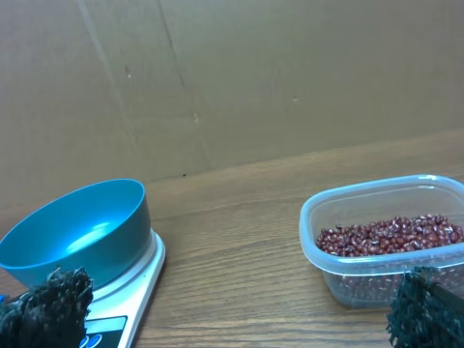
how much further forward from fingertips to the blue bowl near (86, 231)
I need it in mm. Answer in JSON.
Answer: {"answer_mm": 286}
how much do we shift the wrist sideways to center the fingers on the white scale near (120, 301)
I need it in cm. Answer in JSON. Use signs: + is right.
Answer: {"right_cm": -13.6}
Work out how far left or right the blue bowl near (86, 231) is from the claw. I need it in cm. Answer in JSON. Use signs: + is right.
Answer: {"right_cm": -22.2}
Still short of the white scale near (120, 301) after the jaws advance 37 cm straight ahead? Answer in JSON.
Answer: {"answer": false}
